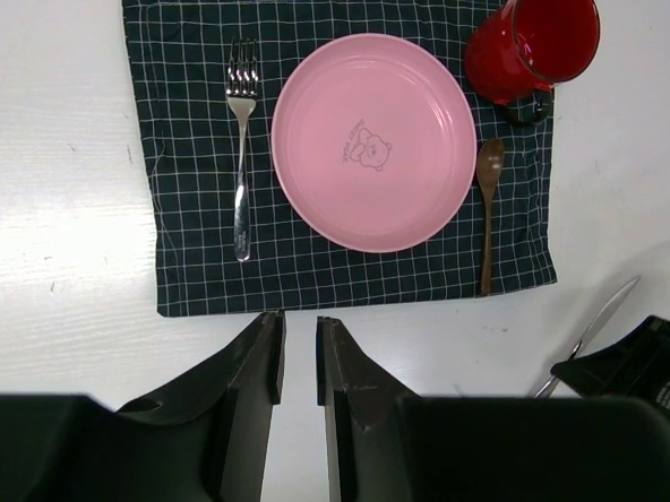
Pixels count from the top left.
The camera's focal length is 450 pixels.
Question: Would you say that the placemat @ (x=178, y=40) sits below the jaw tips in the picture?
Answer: No

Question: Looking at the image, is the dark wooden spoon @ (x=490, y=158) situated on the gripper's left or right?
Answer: Right

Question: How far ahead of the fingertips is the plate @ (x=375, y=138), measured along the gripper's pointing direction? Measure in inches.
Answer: 11.6 inches

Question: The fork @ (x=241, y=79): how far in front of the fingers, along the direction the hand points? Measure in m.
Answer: 0.307 meters

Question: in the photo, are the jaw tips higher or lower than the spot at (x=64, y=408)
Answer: Higher

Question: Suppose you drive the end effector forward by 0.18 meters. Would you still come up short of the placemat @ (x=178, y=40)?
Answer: Yes

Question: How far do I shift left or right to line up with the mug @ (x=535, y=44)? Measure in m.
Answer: 0.223 meters to the right

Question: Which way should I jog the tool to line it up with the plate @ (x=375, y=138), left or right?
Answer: Right

